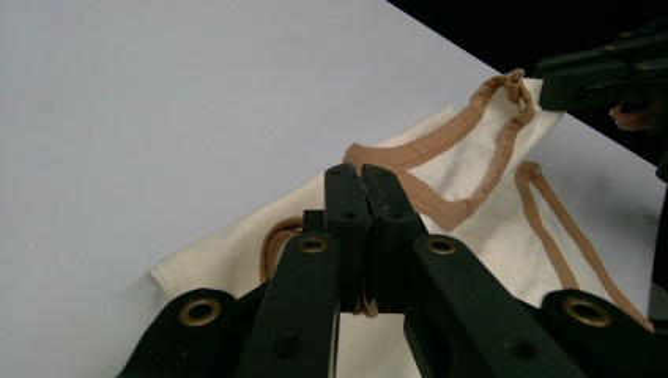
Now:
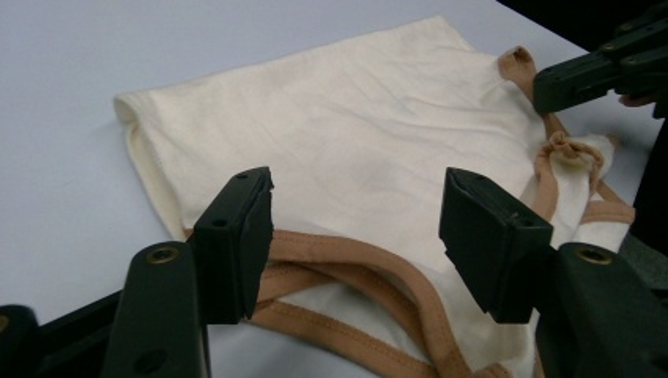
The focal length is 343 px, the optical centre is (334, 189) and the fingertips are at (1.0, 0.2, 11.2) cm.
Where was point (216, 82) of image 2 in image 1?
[244, 226]
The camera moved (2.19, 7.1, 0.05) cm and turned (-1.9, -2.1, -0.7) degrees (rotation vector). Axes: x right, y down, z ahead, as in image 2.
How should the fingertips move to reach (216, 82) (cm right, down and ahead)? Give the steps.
Same point in image 1: (244, 226)
Lens distortion: small
With the camera's turn undone = (244, 226) rotated by (1.9, 2.1, 0.7) degrees = (257, 213)
Disparity in y = 213 - 82 = 131 px
Pixels from centre = 213 - 189 = 24 px
Depth = (focal length * move down - pixels from centre * move ahead) / disparity = (343 * 7.1 - 24 * 0.05) / 131 = (2435.3 - 1.2) / 131 = 2434.1 / 131 = 18.6 cm
Right of the camera = (x - centre x) * depth / focal length = (216 - 334) * 18.6 / 343 = -6.4 cm
Down from the camera = (y - centre y) * depth / focal length = (82 - 189) * 18.6 / 343 = -5.8 cm
From the fingertips = (right, down, depth) - fingertips = (-6.4, -5.8, 18.6) - (1.0, 0.2, 11.2) = (-7.4, -6.0, 7.4) cm
Between the fingers? no
